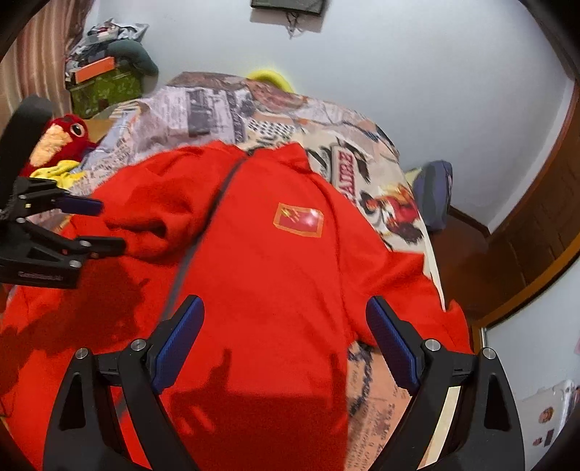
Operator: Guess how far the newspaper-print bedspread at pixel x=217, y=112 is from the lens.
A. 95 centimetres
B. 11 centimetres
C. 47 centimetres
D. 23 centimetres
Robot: C
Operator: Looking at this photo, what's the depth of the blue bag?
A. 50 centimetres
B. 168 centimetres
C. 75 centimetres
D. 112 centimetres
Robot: D
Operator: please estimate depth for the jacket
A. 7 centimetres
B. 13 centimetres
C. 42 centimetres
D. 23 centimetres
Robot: D
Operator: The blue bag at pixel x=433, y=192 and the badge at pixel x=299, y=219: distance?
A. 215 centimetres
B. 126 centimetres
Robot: B
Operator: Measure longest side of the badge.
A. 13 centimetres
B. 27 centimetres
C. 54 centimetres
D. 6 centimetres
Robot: D
